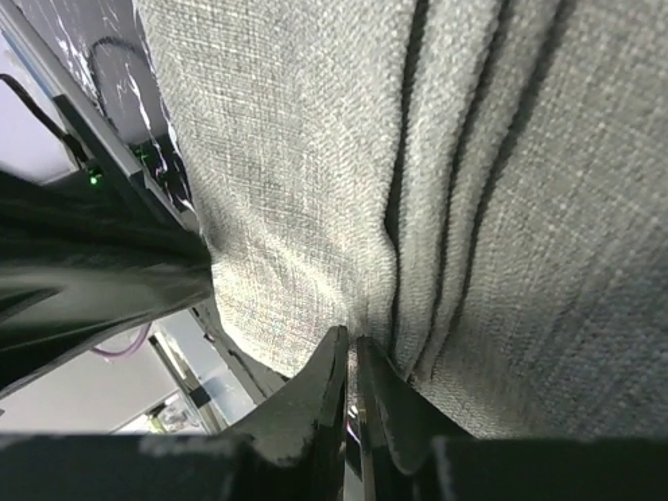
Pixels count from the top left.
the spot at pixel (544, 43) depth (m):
0.065
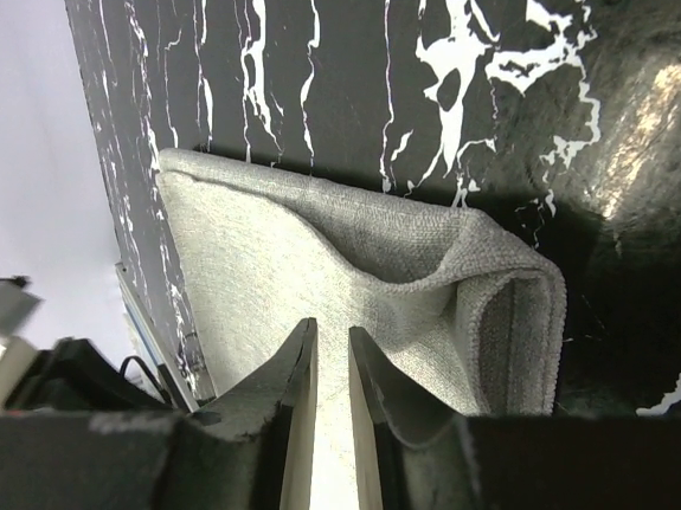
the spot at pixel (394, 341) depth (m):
0.153
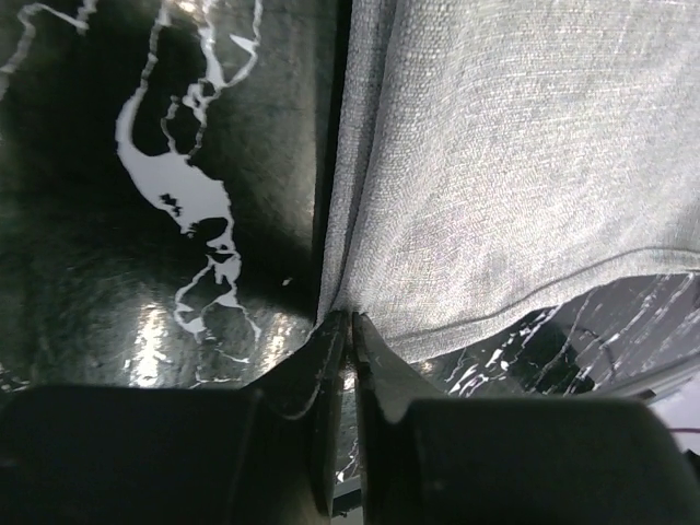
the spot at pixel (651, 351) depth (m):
0.437
